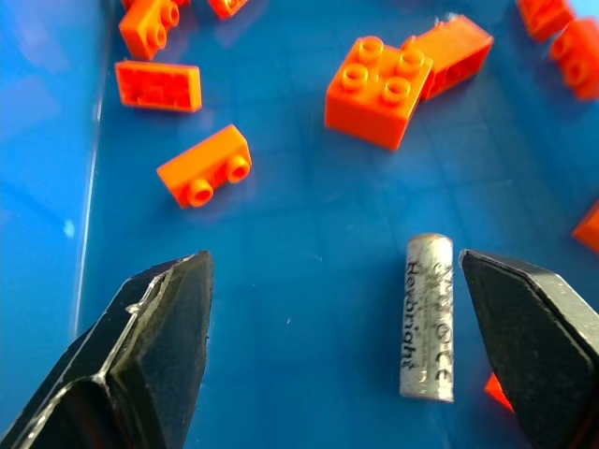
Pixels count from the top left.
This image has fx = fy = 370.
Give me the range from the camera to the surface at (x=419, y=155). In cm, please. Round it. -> I'd say 14 centimetres.
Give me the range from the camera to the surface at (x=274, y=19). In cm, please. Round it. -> I'd say 18 centimetres.
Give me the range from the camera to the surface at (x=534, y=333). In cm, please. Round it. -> I'd say 7 centimetres.
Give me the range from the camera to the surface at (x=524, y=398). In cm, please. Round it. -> I'd say 7 centimetres.
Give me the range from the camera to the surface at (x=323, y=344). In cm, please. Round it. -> I'd say 11 centimetres.
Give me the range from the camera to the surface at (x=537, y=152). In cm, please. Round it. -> I'd say 14 centimetres.
